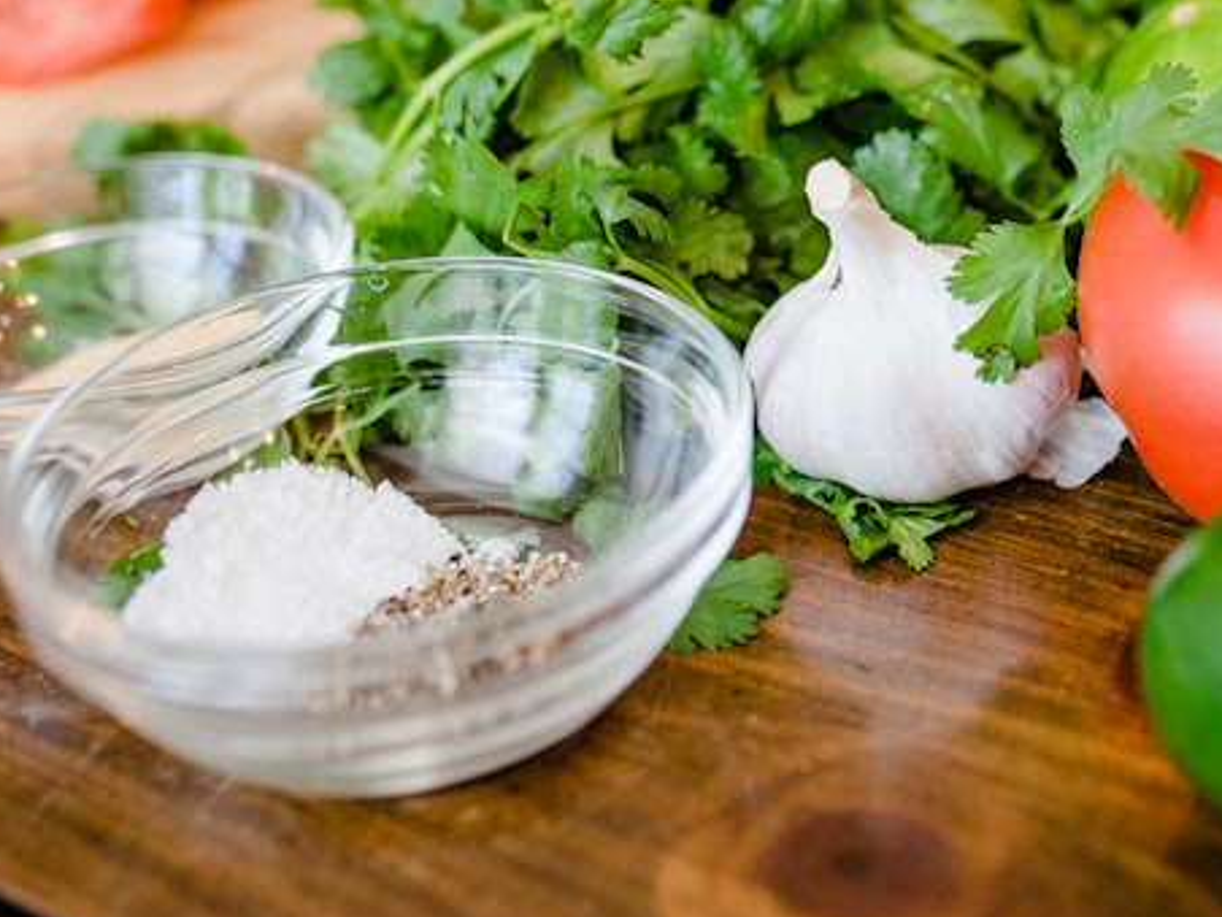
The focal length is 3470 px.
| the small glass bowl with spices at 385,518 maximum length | 9.5 centimetres |
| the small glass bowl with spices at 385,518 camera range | 44.0 centimetres |
